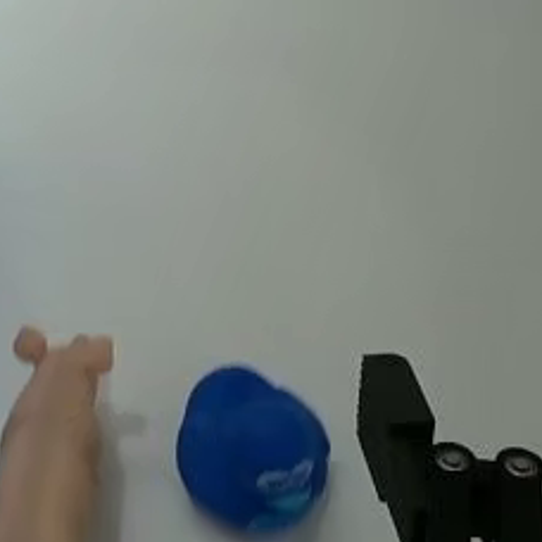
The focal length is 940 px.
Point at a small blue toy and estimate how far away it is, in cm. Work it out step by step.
Position in the image: (253, 448)
Endpoints: (186, 415), (319, 494)
Apparent size = √((319 - 186)² + (494 - 415)²) = 155 px
True size ≈ 4.6 cm
Distance from the camera = focal length × true size / apparent size = 940 × 4.6 / 155 = 27.9 cm
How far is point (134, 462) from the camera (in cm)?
30.1
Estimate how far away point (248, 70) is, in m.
0.431
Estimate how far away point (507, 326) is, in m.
0.335
